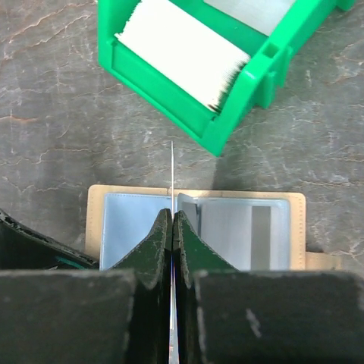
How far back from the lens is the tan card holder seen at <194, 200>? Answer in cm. 22.9 cm.
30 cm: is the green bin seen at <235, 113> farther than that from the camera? No.
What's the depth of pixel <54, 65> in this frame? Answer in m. 0.275 m.
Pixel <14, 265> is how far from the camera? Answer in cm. 17.4 cm.
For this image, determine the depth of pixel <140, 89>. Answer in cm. 21.5 cm.
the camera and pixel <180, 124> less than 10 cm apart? No.
